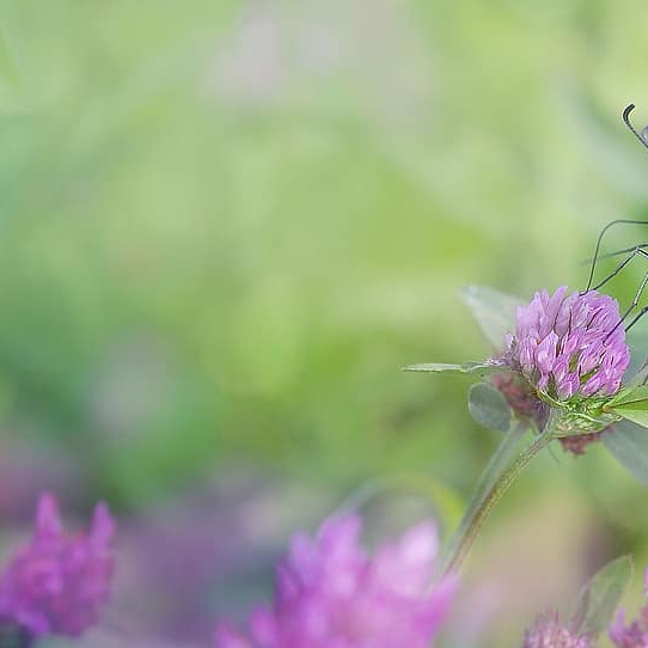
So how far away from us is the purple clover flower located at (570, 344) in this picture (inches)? 10 in
